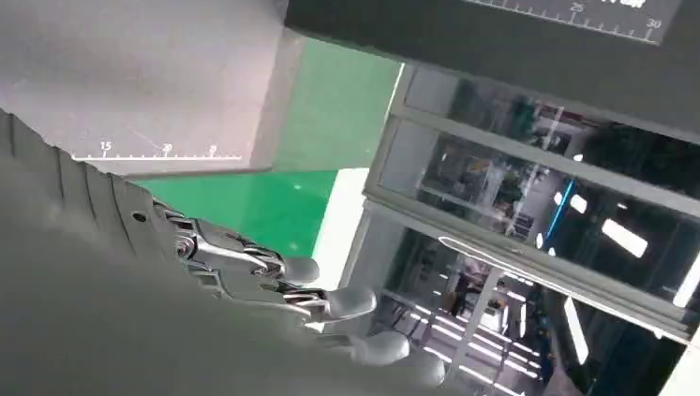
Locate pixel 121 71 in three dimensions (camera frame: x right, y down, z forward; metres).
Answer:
(-0.152, -0.084, 0.271)

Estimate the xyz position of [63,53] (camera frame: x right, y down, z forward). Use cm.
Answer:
(-16.6, -8.4, 23.7)

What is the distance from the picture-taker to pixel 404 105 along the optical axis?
290.0 centimetres

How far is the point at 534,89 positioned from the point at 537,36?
4.0 cm

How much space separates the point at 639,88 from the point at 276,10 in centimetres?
31.4

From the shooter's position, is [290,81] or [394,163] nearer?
[290,81]

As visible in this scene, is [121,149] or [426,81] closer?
[121,149]

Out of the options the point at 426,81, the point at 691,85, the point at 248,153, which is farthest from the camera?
the point at 426,81

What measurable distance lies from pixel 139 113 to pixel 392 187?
2743 millimetres

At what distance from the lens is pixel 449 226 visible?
278.1 centimetres

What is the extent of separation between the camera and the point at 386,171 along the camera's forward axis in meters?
2.97

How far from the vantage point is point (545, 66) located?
316 mm

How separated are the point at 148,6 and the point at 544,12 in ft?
0.95

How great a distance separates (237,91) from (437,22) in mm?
189

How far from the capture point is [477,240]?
8.904 ft

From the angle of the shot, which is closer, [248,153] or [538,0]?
[538,0]

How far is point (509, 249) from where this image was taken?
2.66 meters

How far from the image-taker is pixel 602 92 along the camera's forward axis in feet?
1.00

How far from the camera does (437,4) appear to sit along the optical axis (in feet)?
1.12

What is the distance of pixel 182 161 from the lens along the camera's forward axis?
1.152 feet

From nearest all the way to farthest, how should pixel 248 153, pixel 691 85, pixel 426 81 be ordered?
pixel 691 85, pixel 248 153, pixel 426 81

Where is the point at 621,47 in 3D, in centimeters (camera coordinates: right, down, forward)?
(20.1, -11.2, 29.5)
